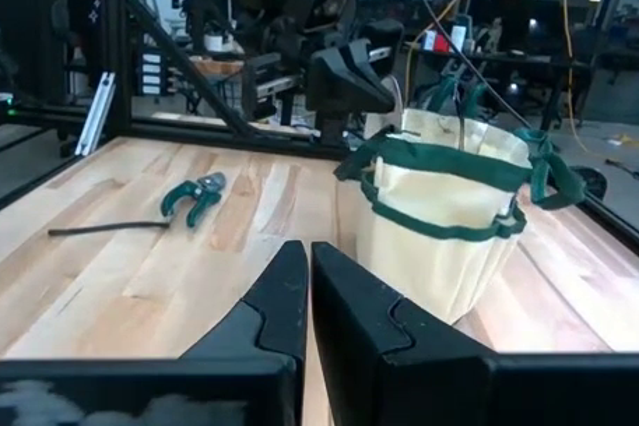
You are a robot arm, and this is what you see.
<question>right of the claw: the bag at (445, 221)? Answer in JSON.</question>
<answer>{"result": true}</answer>
<question>What is the forward (approach-axis) distance from the jaw tips to the bag in cm? Answer in JSON.</question>
<answer>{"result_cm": 20.1}</answer>
